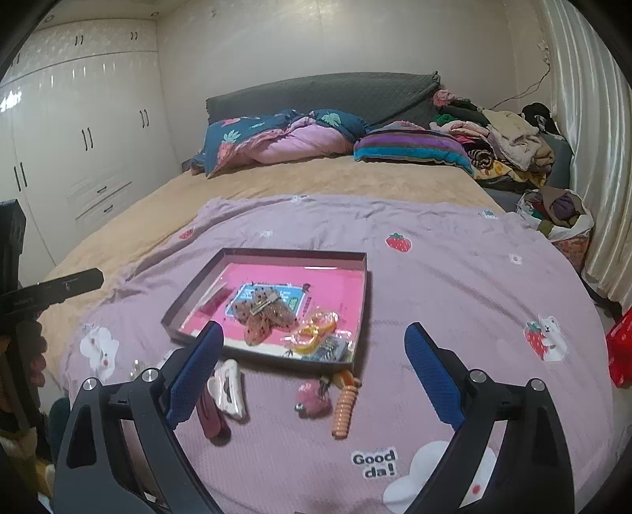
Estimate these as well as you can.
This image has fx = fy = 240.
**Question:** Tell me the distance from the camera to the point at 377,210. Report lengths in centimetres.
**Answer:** Roughly 64.0 centimeters

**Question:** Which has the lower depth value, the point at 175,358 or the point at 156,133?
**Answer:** The point at 175,358

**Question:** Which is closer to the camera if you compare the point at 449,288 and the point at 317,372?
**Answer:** The point at 317,372

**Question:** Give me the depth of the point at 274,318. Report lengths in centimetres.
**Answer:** Roughly 34.4 centimeters

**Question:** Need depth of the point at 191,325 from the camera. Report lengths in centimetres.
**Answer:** Roughly 36.9 centimeters

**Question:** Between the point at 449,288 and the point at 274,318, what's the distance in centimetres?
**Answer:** Roughly 29.3 centimeters

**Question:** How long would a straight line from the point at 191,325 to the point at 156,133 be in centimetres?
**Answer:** Roughly 283.0 centimeters

